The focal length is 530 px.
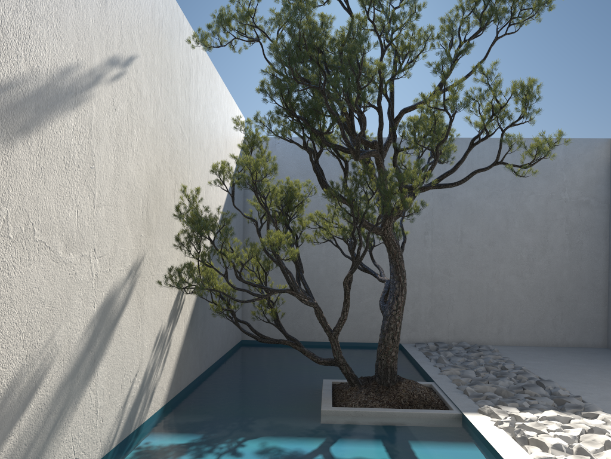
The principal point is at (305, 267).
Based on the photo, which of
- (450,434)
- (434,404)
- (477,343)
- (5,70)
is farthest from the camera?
(477,343)

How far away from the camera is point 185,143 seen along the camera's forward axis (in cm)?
427

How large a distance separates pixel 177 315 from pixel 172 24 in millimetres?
2173

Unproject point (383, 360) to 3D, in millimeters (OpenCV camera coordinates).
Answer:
(604, 719, 4097)

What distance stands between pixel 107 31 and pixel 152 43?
2.38 feet

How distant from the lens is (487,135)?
3.32 metres

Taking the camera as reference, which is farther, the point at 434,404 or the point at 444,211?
the point at 444,211

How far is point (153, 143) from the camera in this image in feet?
11.5

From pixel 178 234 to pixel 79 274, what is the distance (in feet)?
2.96

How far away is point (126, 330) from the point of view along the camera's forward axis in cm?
309

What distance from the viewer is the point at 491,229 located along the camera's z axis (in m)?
7.01

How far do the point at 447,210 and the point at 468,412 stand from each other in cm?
380

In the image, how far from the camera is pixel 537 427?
3.34 metres

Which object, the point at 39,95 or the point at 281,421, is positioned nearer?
the point at 39,95

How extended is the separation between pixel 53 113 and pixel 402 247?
2.88 metres

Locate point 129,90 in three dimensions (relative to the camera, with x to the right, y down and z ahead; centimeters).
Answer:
(-103, -103, 308)

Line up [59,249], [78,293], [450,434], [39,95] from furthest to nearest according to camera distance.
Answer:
[450,434], [78,293], [59,249], [39,95]

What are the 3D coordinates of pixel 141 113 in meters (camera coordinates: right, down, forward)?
(-1.02, -0.96, 3.28)

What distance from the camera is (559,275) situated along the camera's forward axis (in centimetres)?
698

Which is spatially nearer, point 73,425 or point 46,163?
point 46,163

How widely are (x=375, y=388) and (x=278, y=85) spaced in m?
2.34

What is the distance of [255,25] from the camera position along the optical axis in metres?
3.53

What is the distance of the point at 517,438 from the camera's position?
3.17m
